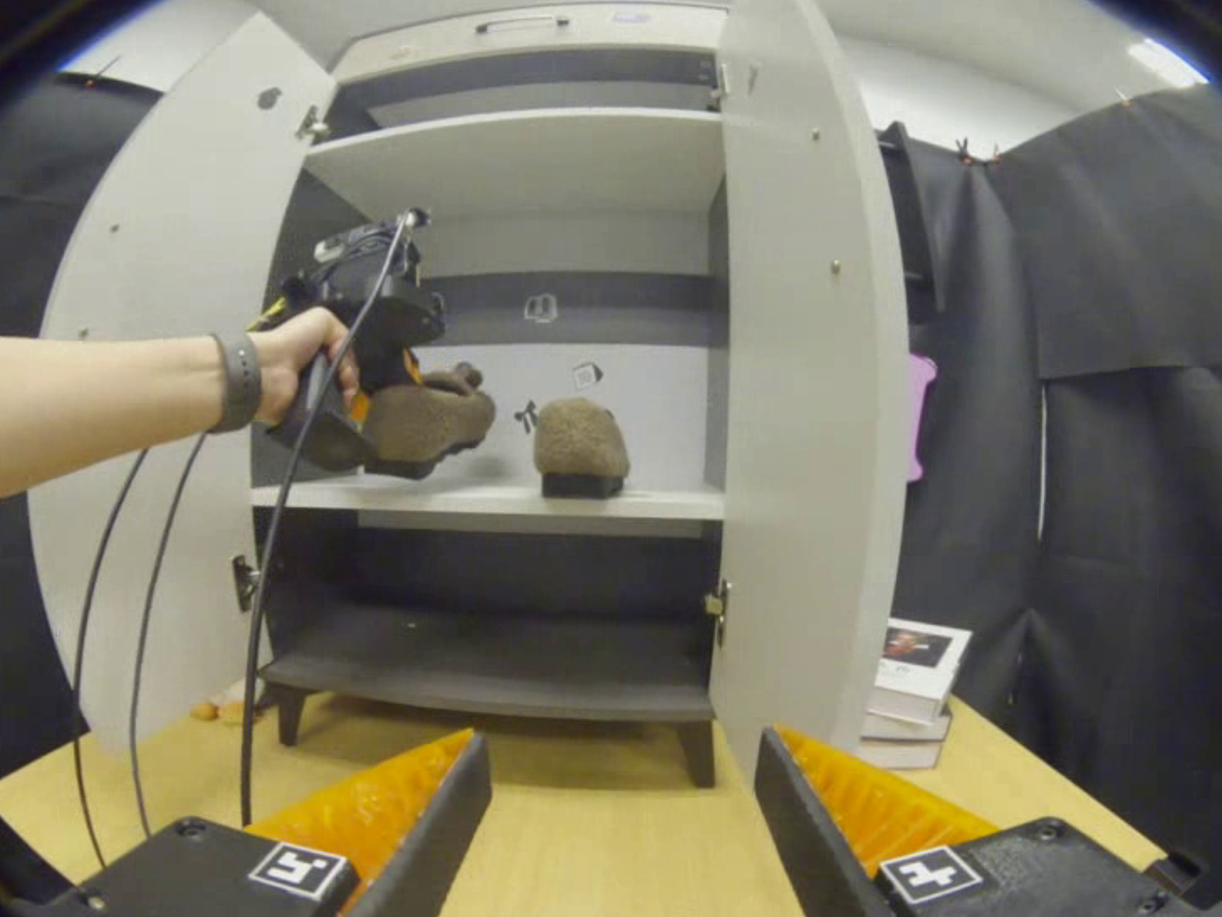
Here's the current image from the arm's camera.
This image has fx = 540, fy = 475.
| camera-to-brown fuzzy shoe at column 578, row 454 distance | 0.402 m |
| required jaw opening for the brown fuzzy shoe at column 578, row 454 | 0.071 m |
